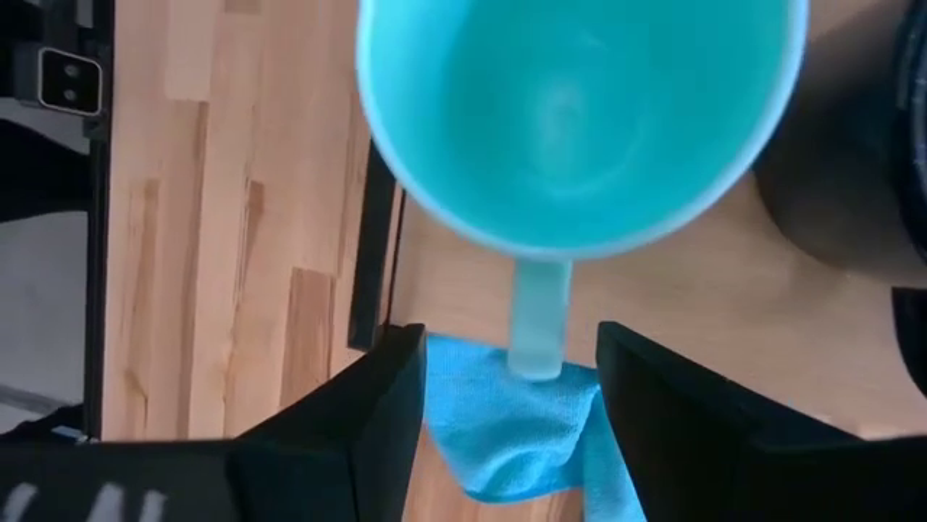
| the black mug at column 852, row 173 offset from fingertips (inches) | right 3.2, then up 1.4, then forward 0.6 |
